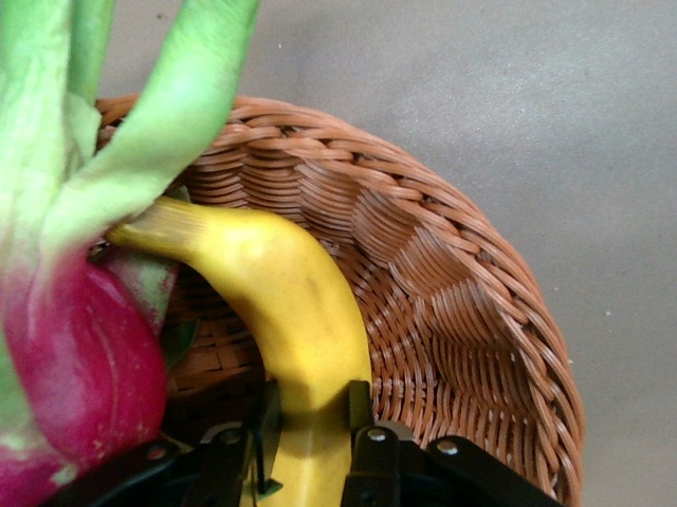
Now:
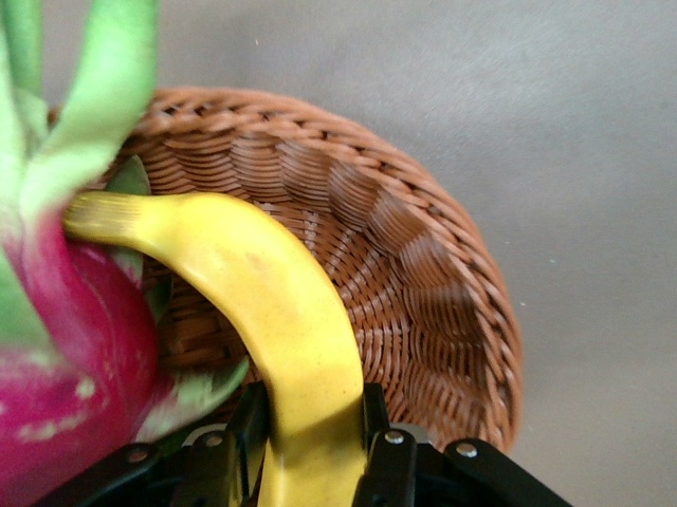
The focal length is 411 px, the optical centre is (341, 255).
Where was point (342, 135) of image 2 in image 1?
[376, 159]
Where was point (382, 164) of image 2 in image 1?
[424, 196]
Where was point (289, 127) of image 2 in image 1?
[312, 146]
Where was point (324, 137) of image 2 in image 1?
[354, 160]
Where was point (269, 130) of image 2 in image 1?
[288, 148]
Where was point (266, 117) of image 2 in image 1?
[284, 132]
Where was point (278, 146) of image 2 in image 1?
[297, 167]
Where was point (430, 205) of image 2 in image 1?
[479, 250]
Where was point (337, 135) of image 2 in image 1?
[371, 159]
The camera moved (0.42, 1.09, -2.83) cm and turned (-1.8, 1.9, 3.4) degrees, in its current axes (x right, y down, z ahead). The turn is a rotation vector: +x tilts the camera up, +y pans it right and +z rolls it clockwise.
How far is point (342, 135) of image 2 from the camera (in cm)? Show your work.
In image 1: (376, 159)
Lens distortion: small
Without the rotation = (376, 159) rotated by (1.8, -1.9, -3.4) degrees = (356, 144)
Disparity in x = 356 − 342 = 14 px
Pixels from centre = 356 − 341 = 15 px
Depth = (focal length × move right − pixels from centre × move ahead) / disparity = (411 × 0.42 − 15 × (-2.83)) / 14 = (172.62 − (-42.45)) / 14 = 215.07 / 14 = 15.4 cm
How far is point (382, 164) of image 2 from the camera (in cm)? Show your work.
In image 1: (424, 196)
Lens distortion: small
Without the rotation = (424, 196) rotated by (1.8, -1.9, -3.4) degrees = (406, 179)
Disparity in x = 406 − 382 = 24 px
Pixels from centre = 406 − 341 = 65 px
Depth = (focal length × move right − pixels from centre × move ahead) / disparity = (411 × 0.42 − 65 × (-2.83)) / 24 = (172.62 − (-183.95)) / 24 = 356.57 / 24 = 14.9 cm
